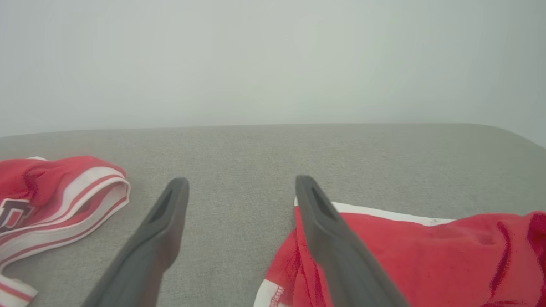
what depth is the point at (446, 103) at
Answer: 73.7 cm
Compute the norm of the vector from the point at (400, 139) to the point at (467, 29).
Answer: 37.0 cm
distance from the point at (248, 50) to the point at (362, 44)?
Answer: 24.5 cm
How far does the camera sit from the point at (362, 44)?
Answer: 60.1 cm
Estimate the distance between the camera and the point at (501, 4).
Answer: 62.3 cm
